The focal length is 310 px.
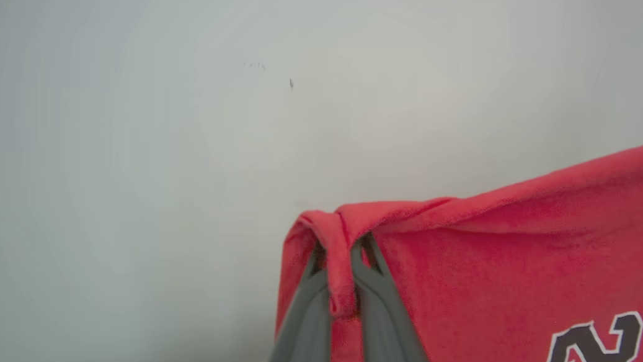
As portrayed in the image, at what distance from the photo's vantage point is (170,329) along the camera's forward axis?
436 millimetres

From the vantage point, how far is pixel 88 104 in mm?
262

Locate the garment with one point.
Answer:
(500,266)

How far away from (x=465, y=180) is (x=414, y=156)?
0.305 feet

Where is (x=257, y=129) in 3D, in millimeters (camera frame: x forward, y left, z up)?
(302, 63, 50)

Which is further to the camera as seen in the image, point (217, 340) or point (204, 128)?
point (217, 340)

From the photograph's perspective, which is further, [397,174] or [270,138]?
[397,174]

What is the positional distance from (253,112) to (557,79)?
0.34 m

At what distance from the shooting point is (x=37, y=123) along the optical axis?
261mm

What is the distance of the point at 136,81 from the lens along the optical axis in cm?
25.9

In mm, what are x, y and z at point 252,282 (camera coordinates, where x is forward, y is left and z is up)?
(416, 93, -136)

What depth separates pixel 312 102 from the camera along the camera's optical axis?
0.975ft

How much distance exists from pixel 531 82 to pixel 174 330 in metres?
0.56

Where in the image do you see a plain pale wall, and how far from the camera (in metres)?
[189, 123], 0.287 metres

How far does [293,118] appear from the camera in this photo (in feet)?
0.99

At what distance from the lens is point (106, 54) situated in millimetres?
244

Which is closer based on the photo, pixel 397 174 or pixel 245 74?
pixel 245 74

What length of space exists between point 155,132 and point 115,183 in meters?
0.07

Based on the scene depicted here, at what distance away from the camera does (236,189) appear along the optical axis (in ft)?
1.09
